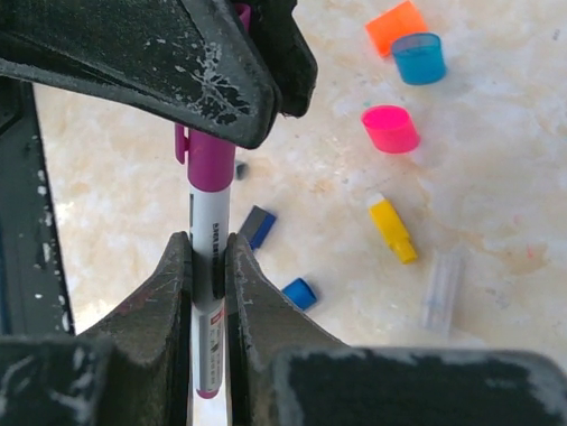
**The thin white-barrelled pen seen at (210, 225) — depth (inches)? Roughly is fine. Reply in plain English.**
The depth of the thin white-barrelled pen seen at (210, 225) is 5 in.

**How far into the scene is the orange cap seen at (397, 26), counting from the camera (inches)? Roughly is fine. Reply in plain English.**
The depth of the orange cap seen at (397, 26) is 12 in.

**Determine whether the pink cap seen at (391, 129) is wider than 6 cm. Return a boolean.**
false

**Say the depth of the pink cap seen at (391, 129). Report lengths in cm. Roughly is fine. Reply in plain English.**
From where the picture was taken, the pink cap seen at (391, 129) is about 26 cm away.

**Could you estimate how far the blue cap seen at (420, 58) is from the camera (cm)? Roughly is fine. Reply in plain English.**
The depth of the blue cap seen at (420, 58) is 27 cm.

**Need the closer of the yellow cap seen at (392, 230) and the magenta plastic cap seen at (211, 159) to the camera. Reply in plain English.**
The nearer to the camera, of the yellow cap seen at (392, 230) and the magenta plastic cap seen at (211, 159), is the magenta plastic cap.

